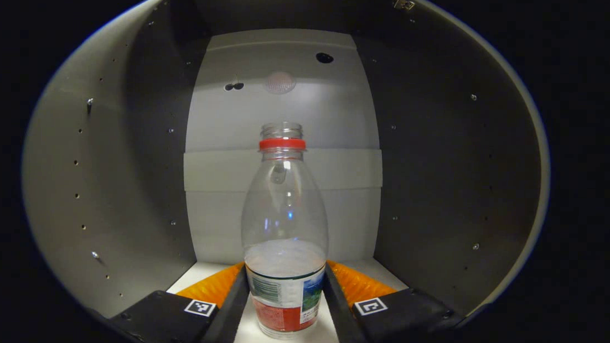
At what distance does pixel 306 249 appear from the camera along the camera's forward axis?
100 millimetres

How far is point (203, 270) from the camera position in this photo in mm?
235

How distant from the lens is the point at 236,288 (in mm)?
86

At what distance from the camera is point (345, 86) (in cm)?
31.6

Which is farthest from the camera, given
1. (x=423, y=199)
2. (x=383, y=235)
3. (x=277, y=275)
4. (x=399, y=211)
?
(x=383, y=235)

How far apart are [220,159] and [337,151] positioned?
19.4 centimetres

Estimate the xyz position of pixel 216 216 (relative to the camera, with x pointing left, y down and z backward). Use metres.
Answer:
(0.149, 0.086, -0.263)

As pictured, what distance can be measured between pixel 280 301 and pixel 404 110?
296 millimetres

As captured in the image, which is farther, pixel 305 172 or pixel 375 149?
pixel 375 149

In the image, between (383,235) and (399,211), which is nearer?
(399,211)

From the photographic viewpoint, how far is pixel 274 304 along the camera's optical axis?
9.2 cm

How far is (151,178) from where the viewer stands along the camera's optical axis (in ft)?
0.561

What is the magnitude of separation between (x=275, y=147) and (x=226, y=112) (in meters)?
0.231

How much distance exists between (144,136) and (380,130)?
1.240 feet

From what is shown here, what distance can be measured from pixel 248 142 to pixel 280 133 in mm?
188

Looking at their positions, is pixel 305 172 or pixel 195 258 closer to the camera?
pixel 305 172

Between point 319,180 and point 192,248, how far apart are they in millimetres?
281

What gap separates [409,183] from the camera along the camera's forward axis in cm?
22.5

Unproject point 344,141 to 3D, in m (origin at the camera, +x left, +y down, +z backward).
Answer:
(-0.070, -0.061, -0.307)

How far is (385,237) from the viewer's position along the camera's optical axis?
0.895ft

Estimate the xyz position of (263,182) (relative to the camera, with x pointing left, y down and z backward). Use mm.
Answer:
(26, 8, -107)

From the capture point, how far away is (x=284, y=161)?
11.0cm

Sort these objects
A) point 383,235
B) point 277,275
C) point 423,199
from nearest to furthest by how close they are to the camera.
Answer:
1. point 277,275
2. point 423,199
3. point 383,235
